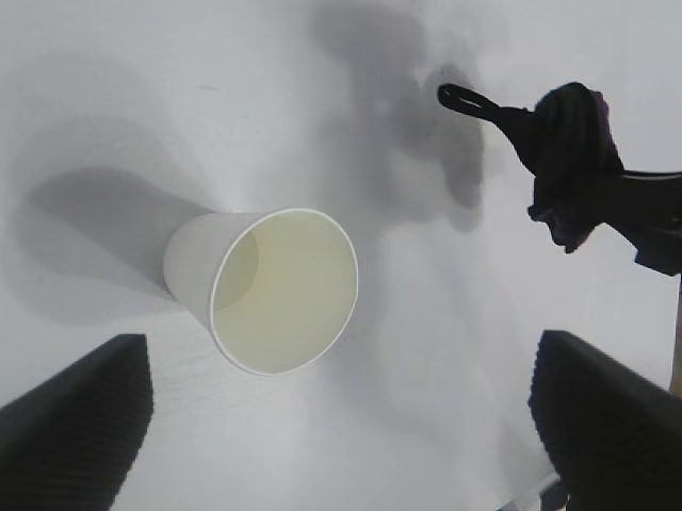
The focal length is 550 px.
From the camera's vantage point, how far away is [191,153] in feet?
0.86

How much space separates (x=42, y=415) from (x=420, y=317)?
0.31 meters

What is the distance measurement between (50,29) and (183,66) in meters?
0.06

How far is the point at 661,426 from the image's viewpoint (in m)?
0.08

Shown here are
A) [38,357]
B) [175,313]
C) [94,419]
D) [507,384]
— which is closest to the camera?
[94,419]

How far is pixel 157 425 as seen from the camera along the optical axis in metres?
0.27

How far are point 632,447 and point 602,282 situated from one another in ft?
1.52

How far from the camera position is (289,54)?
288 mm

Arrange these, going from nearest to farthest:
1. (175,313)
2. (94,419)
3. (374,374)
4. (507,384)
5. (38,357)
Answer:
(94,419), (38,357), (175,313), (374,374), (507,384)

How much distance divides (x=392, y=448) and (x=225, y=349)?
0.23m

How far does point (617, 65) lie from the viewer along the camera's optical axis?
474 mm

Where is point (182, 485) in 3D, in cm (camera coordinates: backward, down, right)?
(-28.4, 12.6, -8.5)

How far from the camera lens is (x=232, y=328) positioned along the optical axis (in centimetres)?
25.8

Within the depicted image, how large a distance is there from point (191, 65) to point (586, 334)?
421 millimetres

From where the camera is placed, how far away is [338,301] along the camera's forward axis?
0.788ft

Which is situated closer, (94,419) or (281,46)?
(94,419)

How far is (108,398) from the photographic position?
0.334 feet

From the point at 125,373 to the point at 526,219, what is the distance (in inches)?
14.59

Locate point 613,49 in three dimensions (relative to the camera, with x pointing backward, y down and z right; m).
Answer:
(-0.467, -0.162, 0.223)

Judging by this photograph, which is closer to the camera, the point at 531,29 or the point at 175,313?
the point at 175,313

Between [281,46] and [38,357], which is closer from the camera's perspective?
[38,357]

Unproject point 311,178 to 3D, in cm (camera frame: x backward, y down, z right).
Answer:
(-30.7, -3.5, -2.0)

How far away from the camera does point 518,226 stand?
16.66 inches
